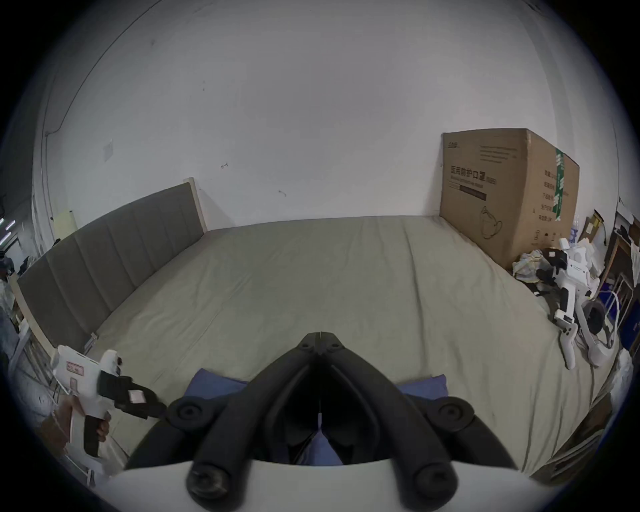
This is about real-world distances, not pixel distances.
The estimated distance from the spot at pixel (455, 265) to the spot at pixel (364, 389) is 24.6 inches.
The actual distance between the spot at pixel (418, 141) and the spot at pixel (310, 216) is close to 29.2 inches.
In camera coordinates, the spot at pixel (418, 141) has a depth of 31.7 inches.
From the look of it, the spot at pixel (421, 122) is 29.6 inches from the camera.
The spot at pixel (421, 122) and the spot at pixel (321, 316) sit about 41.7 inches from each other.
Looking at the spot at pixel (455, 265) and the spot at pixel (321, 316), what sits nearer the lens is the spot at pixel (321, 316).
